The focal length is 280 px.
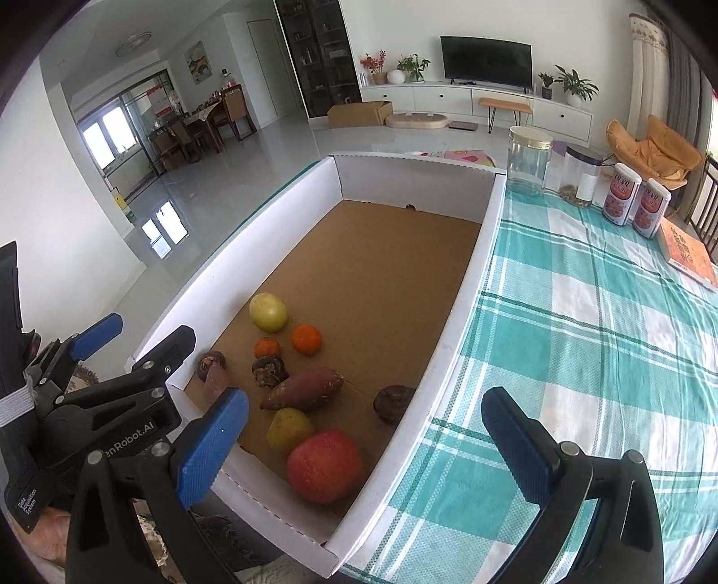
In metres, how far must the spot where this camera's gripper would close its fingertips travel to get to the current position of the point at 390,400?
0.127

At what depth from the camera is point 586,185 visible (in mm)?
371

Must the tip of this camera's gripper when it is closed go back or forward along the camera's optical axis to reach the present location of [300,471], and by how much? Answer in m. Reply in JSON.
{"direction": "forward", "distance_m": 0.058}

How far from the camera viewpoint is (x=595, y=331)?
0.264 meters

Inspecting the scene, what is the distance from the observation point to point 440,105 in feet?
6.844

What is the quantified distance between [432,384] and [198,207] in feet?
8.834

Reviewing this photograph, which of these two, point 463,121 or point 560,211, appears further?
point 463,121

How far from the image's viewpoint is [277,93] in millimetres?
3245

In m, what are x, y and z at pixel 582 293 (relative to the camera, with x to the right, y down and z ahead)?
(0.310, -0.023, 0.300)

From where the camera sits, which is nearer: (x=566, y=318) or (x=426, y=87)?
(x=566, y=318)

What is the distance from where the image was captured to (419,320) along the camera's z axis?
1.047 ft

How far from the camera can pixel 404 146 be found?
1.911 metres

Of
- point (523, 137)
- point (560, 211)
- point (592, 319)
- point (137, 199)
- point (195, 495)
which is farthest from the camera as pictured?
point (137, 199)

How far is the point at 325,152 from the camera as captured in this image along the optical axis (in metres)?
2.149

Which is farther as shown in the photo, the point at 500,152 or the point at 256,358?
the point at 500,152

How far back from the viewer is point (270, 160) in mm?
2349

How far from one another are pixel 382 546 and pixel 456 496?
0.085m

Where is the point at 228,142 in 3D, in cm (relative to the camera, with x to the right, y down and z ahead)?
(-215.8, -265.9, 343.7)

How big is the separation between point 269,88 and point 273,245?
176.37 inches

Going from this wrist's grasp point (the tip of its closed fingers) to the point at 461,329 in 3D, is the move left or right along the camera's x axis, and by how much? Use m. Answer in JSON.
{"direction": "right", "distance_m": 0.072}

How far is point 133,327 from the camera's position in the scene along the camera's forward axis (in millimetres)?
1343

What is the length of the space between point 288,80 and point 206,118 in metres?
1.532

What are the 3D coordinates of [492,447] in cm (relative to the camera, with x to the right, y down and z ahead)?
(12.6, 13.5, 22.4)

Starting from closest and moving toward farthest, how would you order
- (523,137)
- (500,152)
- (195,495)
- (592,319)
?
(195,495), (592,319), (523,137), (500,152)

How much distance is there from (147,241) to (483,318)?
114.43 inches

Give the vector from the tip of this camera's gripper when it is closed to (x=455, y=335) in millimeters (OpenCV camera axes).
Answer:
(67, -17, 67)
